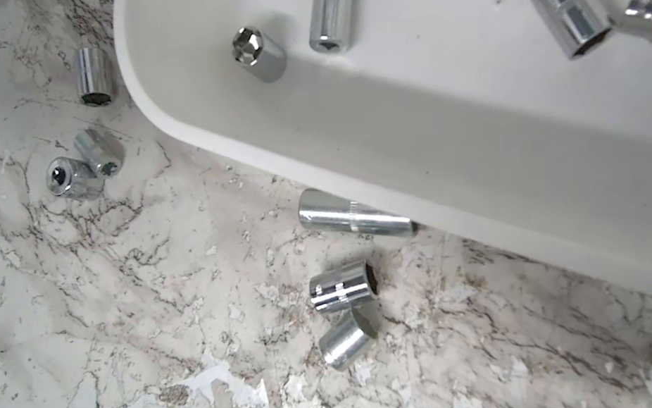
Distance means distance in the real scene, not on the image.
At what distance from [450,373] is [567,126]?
9.5 centimetres

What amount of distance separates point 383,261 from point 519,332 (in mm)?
56

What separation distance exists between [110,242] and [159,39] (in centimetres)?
11.9

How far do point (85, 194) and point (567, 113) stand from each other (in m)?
0.236

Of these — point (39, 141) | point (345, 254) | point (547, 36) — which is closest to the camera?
point (547, 36)

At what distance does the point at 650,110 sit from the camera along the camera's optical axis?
6.28 inches

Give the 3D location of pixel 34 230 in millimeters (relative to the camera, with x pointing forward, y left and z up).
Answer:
(278, 172, -15)

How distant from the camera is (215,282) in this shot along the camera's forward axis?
0.225m

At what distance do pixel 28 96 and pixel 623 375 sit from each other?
33.1 cm

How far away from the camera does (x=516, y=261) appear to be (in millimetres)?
175

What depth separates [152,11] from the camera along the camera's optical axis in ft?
0.588

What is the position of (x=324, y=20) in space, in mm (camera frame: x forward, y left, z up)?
(198, 0, 70)

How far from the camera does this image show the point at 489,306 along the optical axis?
0.582 ft

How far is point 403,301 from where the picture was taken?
0.190 meters

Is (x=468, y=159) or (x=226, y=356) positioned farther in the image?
(x=226, y=356)

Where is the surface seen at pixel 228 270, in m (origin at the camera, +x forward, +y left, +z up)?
(0.223, 0.046, -0.030)

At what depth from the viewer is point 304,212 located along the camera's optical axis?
19.7cm

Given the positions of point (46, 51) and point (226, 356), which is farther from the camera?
point (46, 51)

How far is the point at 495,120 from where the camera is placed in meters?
0.179

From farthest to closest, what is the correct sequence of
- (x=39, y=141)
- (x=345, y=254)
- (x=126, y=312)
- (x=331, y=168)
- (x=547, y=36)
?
(x=39, y=141) → (x=126, y=312) → (x=345, y=254) → (x=547, y=36) → (x=331, y=168)

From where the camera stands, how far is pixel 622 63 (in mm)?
164

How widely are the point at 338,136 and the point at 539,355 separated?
0.363 ft

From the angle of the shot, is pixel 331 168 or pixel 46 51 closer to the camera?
pixel 331 168
